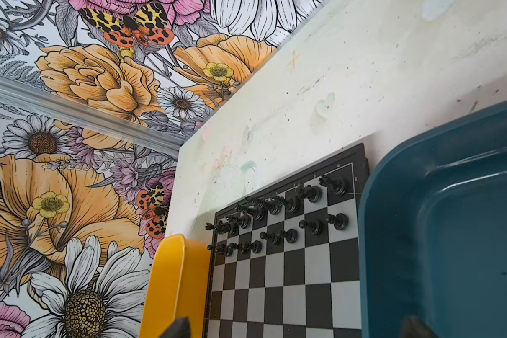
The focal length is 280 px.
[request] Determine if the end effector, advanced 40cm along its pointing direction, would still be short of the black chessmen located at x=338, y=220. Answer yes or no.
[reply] No
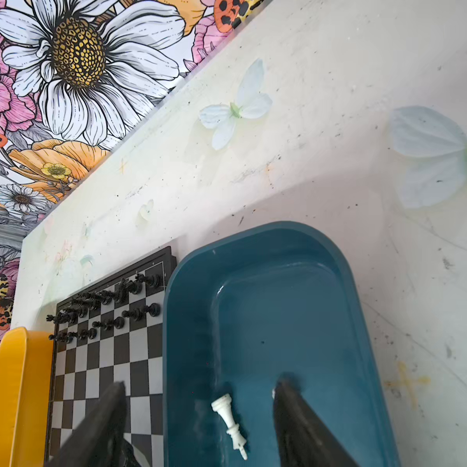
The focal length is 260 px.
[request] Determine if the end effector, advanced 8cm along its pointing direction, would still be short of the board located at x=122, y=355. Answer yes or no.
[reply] Yes
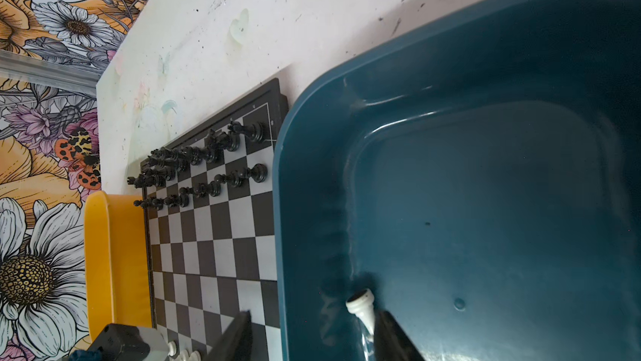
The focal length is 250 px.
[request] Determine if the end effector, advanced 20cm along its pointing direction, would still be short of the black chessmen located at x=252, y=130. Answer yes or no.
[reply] No
